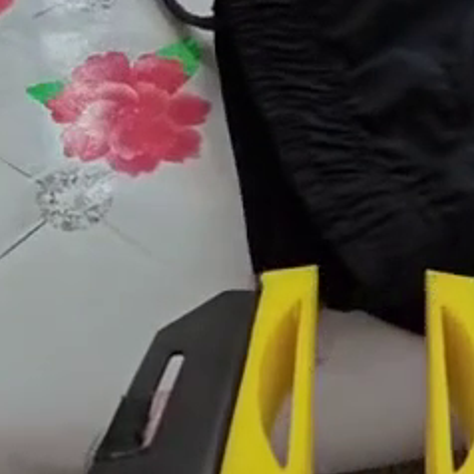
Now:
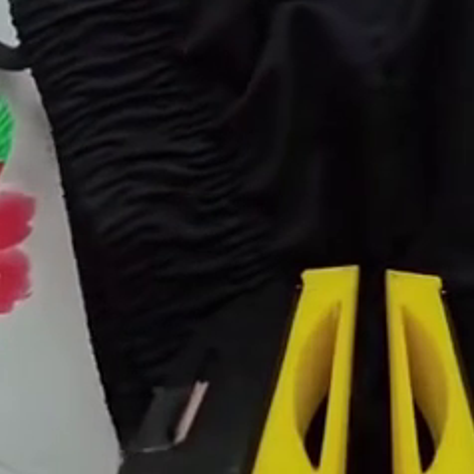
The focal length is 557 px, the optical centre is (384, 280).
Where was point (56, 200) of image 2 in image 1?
[221, 109]
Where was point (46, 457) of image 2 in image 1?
[190, 259]
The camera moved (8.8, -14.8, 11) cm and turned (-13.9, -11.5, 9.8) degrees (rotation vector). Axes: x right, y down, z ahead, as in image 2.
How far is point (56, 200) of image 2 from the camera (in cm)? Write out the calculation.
Match in image 1: (221, 109)
Lens distortion: too large to triangulate
Depth by eye ~ 22.5 cm
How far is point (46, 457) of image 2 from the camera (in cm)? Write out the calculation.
Match in image 1: (190, 259)
Lens distortion: too large to triangulate
Depth by eye ~ 20.3 cm
